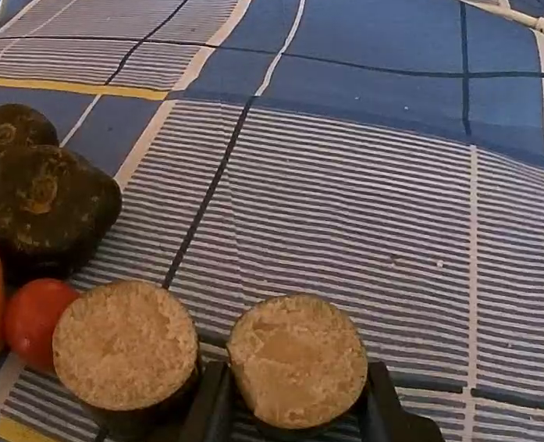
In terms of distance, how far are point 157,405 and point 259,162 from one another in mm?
105

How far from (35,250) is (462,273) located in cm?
13.2

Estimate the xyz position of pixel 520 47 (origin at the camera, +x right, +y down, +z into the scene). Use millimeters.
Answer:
(117, -85, 197)

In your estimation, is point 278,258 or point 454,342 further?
point 278,258

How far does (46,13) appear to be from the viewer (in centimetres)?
28.6

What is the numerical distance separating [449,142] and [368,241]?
6.3 centimetres

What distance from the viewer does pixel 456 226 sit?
156 millimetres

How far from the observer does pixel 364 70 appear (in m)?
0.22

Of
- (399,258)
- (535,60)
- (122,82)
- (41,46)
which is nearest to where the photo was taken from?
(399,258)

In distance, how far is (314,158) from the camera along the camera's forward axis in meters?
0.18

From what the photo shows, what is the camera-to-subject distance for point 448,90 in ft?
0.67

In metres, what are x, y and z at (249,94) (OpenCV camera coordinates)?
(-0.010, -0.056, 0.207)

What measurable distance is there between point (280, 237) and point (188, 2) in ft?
0.64

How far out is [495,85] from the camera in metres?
0.20

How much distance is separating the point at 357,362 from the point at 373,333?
0.095ft

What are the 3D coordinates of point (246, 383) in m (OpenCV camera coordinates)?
(-0.006, 0.036, 0.102)

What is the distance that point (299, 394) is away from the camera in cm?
9.9

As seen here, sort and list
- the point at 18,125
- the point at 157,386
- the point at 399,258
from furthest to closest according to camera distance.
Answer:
the point at 18,125, the point at 399,258, the point at 157,386

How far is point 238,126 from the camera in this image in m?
0.19

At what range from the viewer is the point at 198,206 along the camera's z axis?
165 mm

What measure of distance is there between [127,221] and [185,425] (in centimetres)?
9.1

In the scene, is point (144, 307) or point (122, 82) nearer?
point (144, 307)

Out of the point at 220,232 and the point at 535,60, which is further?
the point at 535,60
